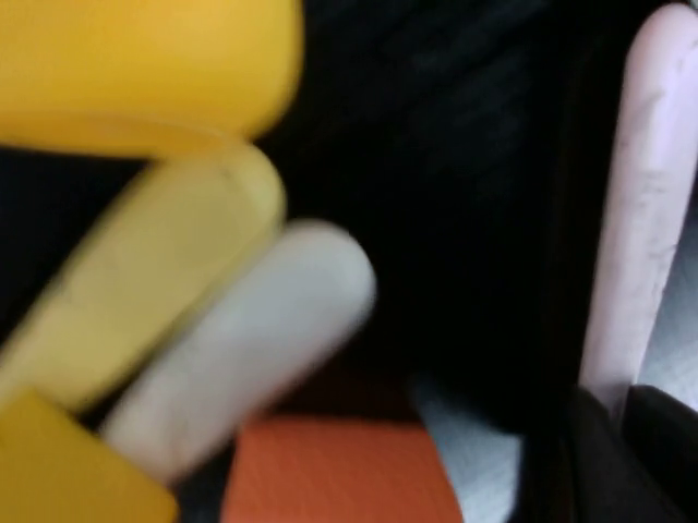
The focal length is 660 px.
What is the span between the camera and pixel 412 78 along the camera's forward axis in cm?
10.9

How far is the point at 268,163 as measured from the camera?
106mm

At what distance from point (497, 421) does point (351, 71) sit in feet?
0.227

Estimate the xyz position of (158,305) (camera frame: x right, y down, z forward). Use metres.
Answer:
(-0.031, 0.006, 0.108)

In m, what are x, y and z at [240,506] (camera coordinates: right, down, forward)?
(-0.015, 0.034, 0.096)

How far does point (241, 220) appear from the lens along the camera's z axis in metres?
0.106

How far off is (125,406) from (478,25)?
0.086m

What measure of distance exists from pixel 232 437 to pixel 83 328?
3.1 centimetres

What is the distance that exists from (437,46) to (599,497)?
2.82 inches

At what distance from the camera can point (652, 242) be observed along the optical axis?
107mm

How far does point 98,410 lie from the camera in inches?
4.42

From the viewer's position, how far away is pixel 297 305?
0.110m

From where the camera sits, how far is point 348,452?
0.107 m

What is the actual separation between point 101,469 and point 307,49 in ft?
0.247

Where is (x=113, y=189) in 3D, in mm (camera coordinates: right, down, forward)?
(-39, -14, 110)

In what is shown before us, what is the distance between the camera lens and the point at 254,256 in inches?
4.25

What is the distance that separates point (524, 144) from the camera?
11.2 cm
